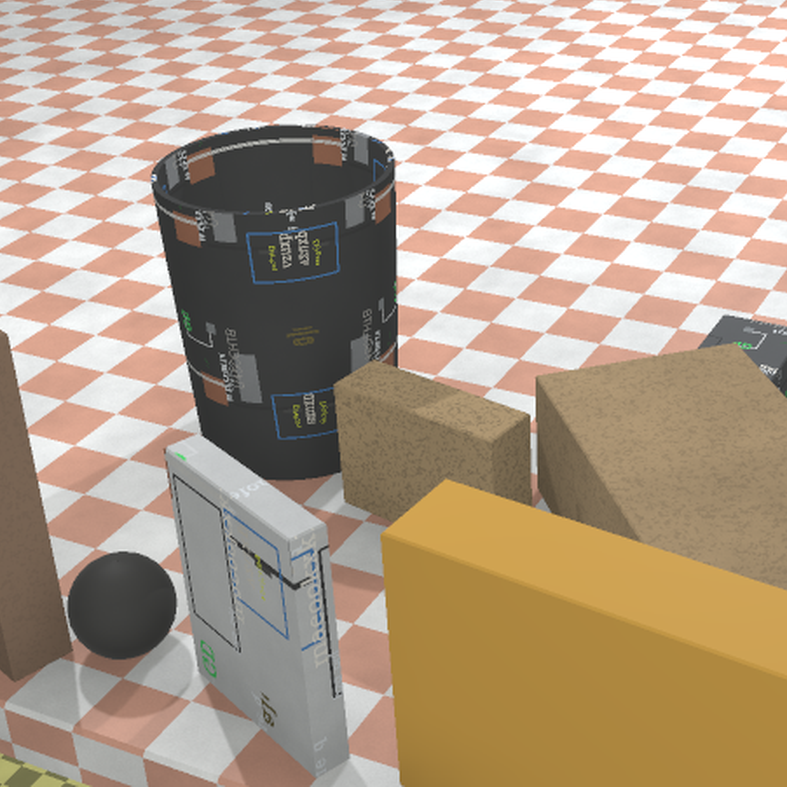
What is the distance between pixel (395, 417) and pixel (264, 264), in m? 0.088 m
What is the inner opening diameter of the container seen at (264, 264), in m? 0.106 m
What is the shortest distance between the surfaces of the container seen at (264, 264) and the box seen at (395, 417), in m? 0.013 m
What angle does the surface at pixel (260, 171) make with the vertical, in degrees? 2°
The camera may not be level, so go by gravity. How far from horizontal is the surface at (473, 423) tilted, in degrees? 1°
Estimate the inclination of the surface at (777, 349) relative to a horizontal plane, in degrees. 1°
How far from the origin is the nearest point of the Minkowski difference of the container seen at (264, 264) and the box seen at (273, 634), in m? 0.124 m
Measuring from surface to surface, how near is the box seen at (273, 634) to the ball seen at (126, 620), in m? 0.014 m
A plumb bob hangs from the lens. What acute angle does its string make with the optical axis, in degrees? 60°
